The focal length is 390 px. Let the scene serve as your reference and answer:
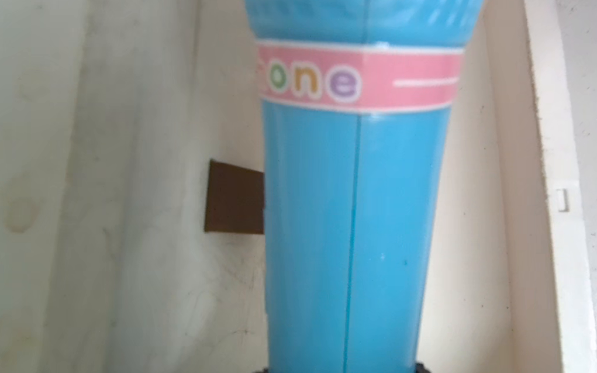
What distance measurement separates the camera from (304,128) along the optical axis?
2.38 inches

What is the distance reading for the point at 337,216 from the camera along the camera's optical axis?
0.063m

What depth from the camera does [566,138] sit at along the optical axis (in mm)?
154

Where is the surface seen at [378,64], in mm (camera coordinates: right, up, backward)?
(12, 16, -54)

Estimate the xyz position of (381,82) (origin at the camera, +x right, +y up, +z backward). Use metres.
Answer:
(0.012, 0.014, -0.055)

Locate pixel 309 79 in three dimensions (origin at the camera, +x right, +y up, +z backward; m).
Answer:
(0.002, 0.015, -0.058)

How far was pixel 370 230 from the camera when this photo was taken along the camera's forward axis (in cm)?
6.3

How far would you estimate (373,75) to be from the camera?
55 mm

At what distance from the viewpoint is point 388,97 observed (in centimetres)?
5.6

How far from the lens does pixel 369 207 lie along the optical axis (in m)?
0.062

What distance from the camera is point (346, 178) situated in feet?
0.198

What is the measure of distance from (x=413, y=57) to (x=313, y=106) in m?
0.016

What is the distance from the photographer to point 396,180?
0.061 meters
